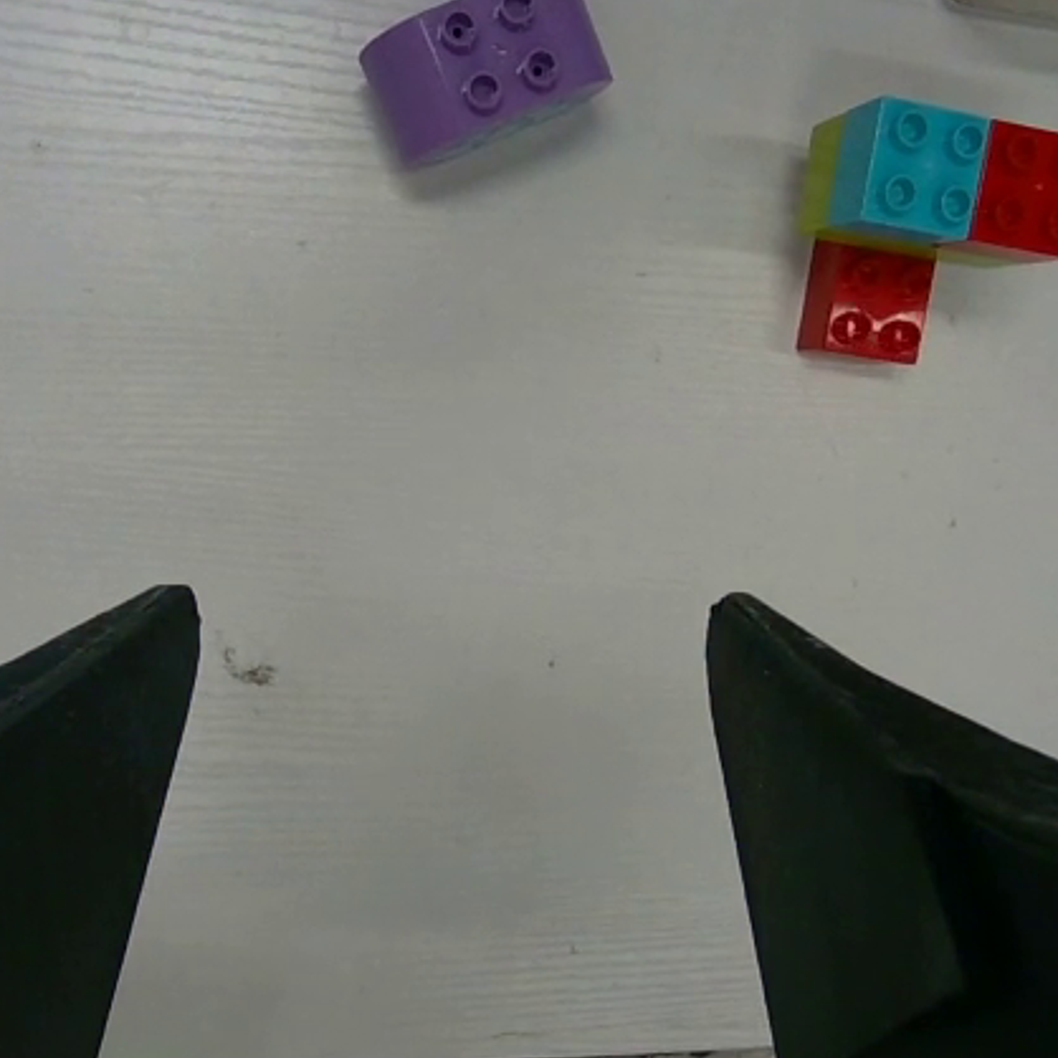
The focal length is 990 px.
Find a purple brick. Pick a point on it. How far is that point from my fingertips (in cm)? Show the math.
Where the fingertips would meet: pixel (445, 612), depth ~ 14.9 cm
Purple brick: pixel (504, 54), depth ~ 25.0 cm
Forward = object depth - fingertip depth = 25.0 - 14.9 = 10.1 cm
Right of the fingertips ~ 1.1 cm
Down from the fingertips ~ -13.0 cm
Straight-line distance = sqrt(forward**2 + right**2 + down**2) = sqrt(10.1**2 + 1.1**2 + (-13.0)**2) = 16.5 cm
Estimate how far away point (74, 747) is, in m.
0.10
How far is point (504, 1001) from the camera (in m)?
0.33
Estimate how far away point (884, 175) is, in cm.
25.2
